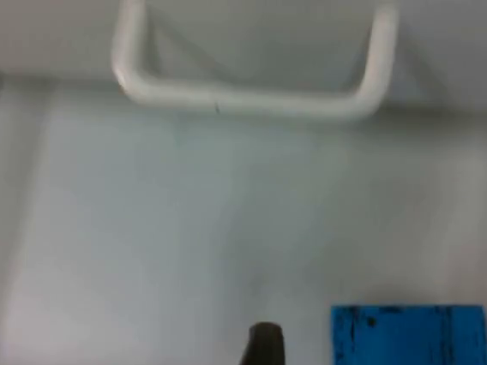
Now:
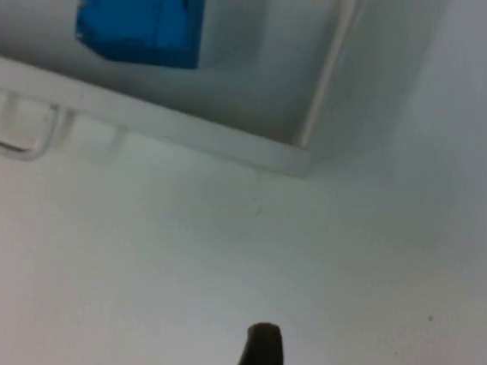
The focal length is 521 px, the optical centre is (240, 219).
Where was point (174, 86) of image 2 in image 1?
out of view
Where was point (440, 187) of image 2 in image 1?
out of view
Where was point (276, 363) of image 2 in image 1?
on the gripper
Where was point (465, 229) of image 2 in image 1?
out of view
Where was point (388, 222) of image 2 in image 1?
out of view
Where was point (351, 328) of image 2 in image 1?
out of view
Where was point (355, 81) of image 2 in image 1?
out of view
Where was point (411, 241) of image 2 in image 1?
out of view
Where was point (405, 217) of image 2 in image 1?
out of view
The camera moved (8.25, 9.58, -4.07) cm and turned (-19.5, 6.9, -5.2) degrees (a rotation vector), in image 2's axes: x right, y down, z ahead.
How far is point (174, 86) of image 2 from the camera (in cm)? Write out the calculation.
Same point in image 1: out of view, so can't triangulate
Depth by eye: about 29.6 cm
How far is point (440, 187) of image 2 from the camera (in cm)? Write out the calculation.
Same point in image 1: out of view, so can't triangulate
Depth by eye: about 29.5 cm
